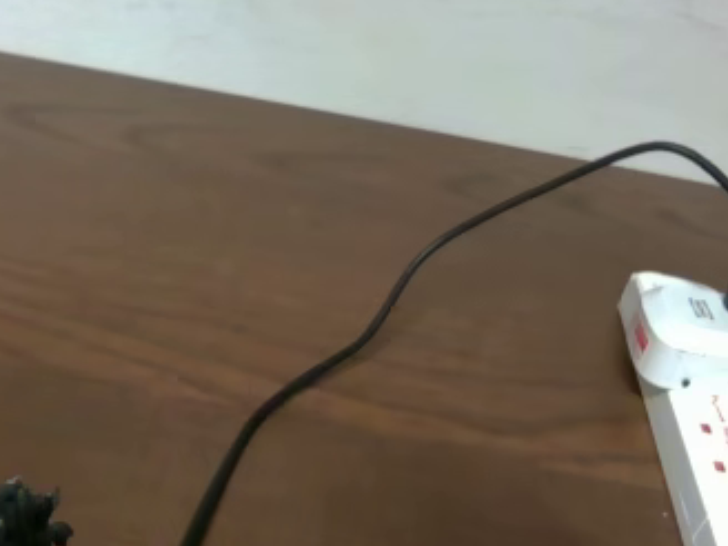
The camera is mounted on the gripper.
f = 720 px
Estimate the camera's range to point (342,1). In m, please. Number only. 0.563
How far from the camera would you say point (704,200) is? In m, please. Number only. 0.572
how far away is point (524,402) from point (704,200)
In m, please. Number only. 0.318
Camera distance of point (504,362)? In m, please. Number only. 0.376
